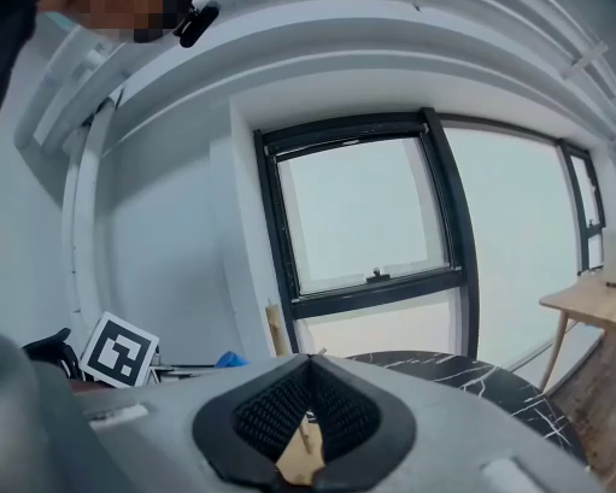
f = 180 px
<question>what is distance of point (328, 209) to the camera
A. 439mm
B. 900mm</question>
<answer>B. 900mm</answer>
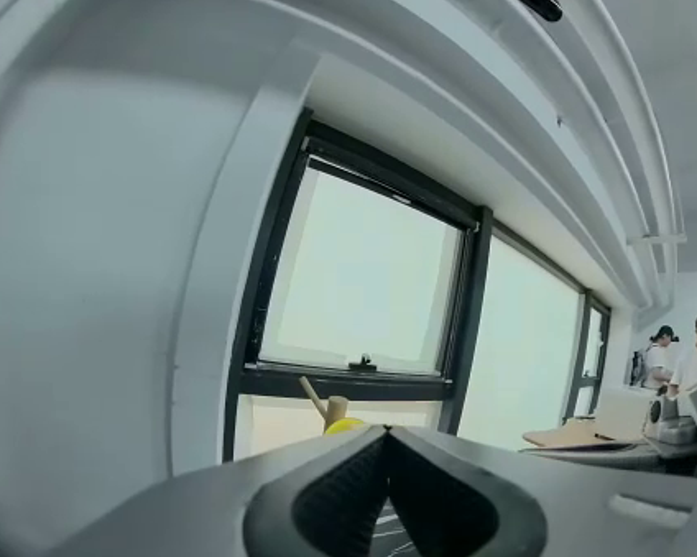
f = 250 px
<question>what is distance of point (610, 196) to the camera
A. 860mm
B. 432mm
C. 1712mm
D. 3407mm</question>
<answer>A. 860mm</answer>
